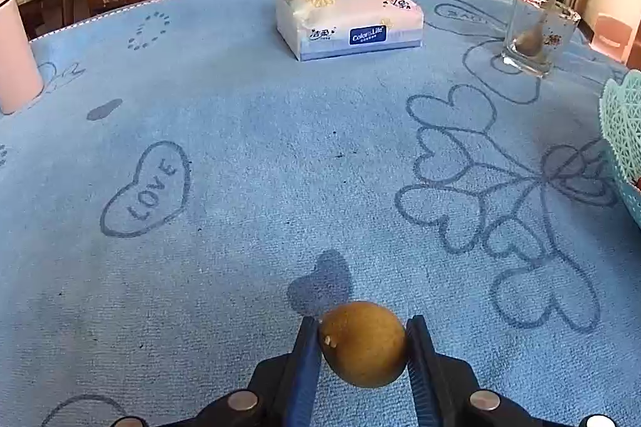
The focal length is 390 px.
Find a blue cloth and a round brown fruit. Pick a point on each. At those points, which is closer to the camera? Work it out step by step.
Blue cloth: at (93, 254), depth ≈ 17.5 cm
Round brown fruit: at (361, 337), depth ≈ 10.7 cm
Comparison: 10.7 < 17.5
Closer to the camera: round brown fruit
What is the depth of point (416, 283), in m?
0.178
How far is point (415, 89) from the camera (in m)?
0.285
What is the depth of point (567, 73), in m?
0.347
